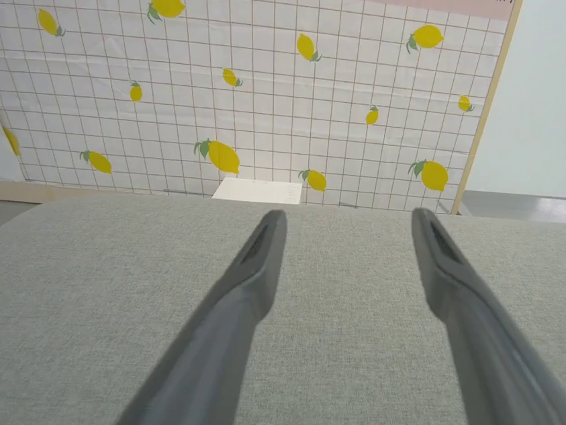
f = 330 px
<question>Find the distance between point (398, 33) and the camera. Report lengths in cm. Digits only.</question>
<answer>72.0</answer>
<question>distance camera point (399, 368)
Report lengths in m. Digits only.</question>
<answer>0.223</answer>
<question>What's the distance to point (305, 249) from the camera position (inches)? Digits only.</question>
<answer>13.6</answer>
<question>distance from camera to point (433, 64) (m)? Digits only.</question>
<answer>0.743</answer>
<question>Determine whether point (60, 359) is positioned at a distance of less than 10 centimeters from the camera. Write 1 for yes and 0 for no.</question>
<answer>0</answer>
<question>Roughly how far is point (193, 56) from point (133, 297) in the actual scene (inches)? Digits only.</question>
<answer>27.1</answer>
